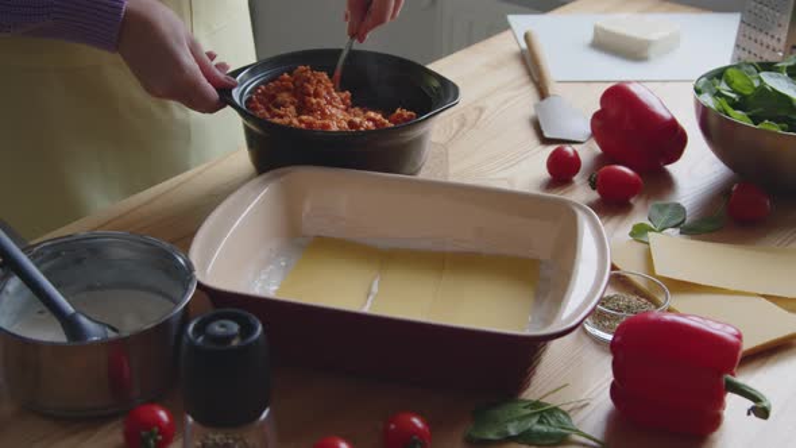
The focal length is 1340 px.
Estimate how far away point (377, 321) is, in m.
0.975
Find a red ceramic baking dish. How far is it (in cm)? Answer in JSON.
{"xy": [413, 227], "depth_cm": 115.2}
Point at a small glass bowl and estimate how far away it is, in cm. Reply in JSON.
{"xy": [629, 288], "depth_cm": 114.3}
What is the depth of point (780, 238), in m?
1.235
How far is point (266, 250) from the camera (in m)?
1.133
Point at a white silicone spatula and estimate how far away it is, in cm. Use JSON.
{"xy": [553, 103], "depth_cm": 146.0}
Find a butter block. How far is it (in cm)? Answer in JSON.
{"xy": [636, 37], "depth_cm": 161.0}
